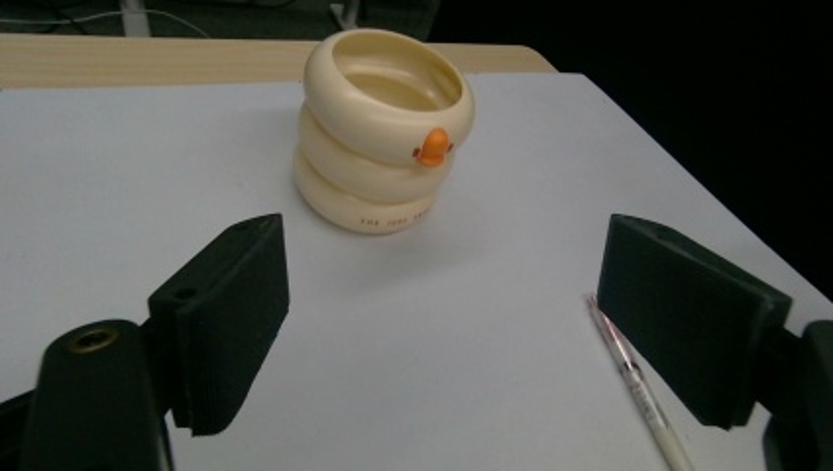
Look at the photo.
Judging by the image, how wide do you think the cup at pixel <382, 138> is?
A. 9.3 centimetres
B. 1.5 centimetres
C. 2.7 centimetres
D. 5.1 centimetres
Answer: A
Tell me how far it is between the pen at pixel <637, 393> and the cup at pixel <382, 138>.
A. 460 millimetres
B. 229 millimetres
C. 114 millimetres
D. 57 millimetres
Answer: B
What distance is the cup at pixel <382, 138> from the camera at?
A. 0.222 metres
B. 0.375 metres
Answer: A
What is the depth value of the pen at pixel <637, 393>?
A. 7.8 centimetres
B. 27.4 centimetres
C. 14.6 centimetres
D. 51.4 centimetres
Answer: B
